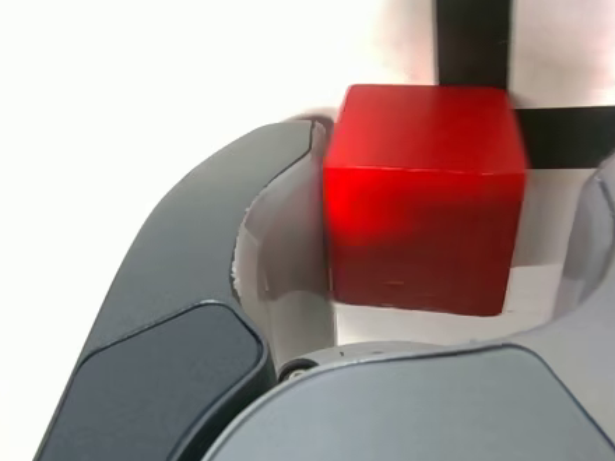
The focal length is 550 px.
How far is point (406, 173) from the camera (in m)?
0.106
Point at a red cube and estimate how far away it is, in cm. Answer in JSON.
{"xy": [424, 171], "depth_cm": 10.5}
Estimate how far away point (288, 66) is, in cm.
14.4
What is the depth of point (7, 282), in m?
0.222
